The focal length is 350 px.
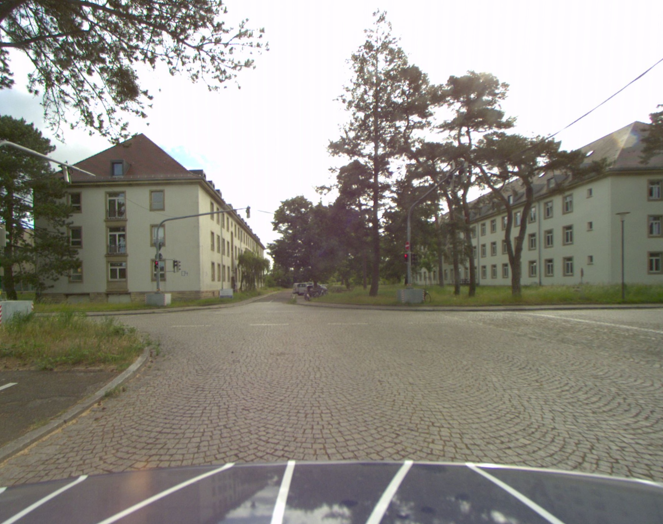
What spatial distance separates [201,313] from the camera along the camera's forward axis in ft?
63.9

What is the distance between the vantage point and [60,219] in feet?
105

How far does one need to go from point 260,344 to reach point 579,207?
142 feet

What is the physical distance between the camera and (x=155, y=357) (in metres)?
7.48

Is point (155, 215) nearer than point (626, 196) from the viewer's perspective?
Yes

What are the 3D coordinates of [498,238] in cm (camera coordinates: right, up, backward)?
(2470, 328, -5660)

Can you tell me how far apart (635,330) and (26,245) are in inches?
1467

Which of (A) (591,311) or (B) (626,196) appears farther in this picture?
(B) (626,196)

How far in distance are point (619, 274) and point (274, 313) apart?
35.7m

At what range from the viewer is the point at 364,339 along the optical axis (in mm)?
10258

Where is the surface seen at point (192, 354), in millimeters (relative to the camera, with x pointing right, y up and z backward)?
(-3448, -2256, -7972)

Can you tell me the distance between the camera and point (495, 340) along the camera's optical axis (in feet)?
34.7

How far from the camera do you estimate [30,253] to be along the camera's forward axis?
25484 mm

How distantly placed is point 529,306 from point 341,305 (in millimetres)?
11431

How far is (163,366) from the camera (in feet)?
22.5

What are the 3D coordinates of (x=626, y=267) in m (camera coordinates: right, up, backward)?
(28.02, -0.71, -37.22)

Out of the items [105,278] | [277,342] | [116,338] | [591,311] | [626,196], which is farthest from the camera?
[626,196]

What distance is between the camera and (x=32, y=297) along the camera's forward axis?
122 feet

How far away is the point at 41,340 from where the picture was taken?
724cm

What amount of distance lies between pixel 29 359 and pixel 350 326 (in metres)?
9.84

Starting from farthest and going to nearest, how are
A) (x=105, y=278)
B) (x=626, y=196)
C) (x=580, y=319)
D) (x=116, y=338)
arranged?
1. (x=626, y=196)
2. (x=105, y=278)
3. (x=580, y=319)
4. (x=116, y=338)

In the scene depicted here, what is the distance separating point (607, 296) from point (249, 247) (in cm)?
5544

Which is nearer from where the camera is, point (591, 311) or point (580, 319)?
point (580, 319)
